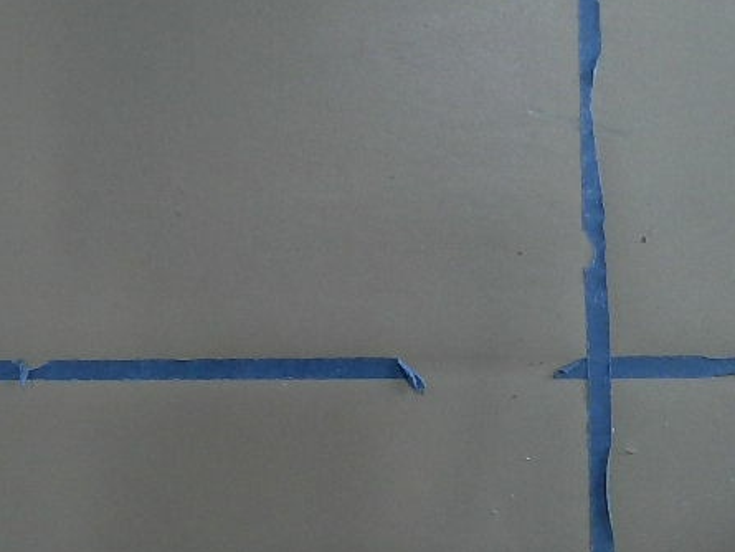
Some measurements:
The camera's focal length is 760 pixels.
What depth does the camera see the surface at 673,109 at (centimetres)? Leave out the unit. 36
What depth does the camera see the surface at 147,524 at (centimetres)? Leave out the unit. 34
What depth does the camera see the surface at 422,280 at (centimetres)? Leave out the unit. 36
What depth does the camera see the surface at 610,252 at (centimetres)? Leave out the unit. 35
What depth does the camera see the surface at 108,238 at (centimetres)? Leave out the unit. 36
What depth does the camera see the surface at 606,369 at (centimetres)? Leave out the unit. 35
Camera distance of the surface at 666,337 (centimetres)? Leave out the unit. 35
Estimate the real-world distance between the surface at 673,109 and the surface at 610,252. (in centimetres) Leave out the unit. 7
